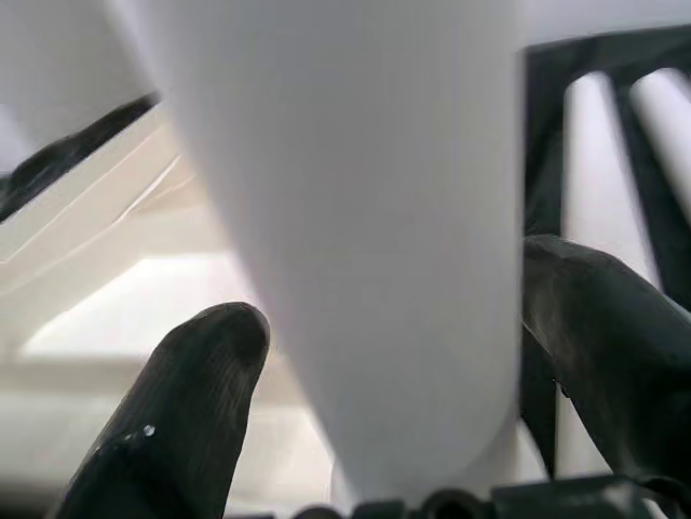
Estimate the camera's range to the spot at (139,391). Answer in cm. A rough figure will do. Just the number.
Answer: 7
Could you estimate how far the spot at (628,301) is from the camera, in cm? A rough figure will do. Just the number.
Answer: 7
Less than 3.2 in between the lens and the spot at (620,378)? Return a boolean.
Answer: True
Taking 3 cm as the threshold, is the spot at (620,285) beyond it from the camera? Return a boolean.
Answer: True
